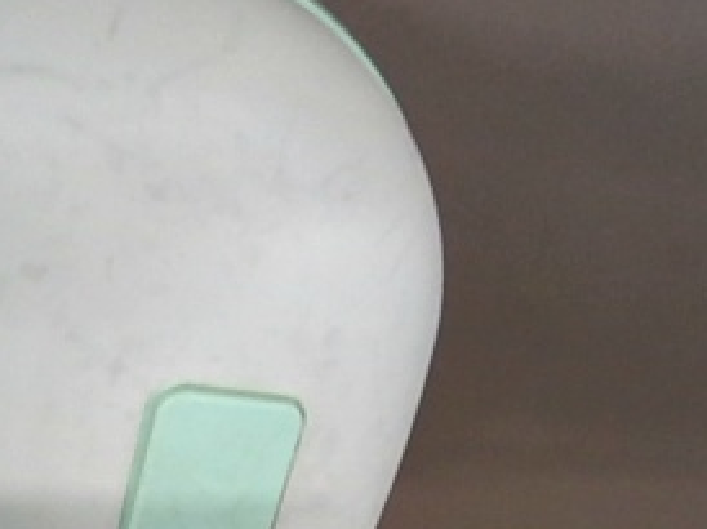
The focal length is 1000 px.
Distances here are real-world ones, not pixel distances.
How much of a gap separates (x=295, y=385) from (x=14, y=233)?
49mm

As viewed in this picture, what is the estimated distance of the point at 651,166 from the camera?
362 mm

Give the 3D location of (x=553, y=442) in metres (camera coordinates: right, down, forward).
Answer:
(0.079, 0.072, 0.402)

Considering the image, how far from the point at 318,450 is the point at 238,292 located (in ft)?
0.106

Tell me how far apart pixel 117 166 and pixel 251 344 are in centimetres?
3.4

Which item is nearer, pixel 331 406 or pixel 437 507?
pixel 331 406

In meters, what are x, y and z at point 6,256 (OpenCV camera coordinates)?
(-0.049, -0.001, 0.137)

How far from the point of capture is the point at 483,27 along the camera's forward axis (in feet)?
1.081

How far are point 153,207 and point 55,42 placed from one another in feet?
0.085

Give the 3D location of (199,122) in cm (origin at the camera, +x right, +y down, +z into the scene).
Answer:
(-2.2, -2.0, 14.0)

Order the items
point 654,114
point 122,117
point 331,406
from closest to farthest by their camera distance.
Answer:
point 122,117 < point 331,406 < point 654,114

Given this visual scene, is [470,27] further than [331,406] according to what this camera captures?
Yes

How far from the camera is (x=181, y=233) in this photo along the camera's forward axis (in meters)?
0.142

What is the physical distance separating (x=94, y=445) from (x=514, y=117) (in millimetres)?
229

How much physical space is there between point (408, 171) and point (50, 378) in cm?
6.4

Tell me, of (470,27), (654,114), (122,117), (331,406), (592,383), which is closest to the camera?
(122,117)

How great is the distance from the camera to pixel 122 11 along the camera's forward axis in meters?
0.137

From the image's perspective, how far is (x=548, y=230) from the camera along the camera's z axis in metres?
0.364

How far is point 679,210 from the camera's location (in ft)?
1.218

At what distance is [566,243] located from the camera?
0.367 metres

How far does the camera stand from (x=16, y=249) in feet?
0.450

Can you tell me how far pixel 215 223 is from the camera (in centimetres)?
14.3
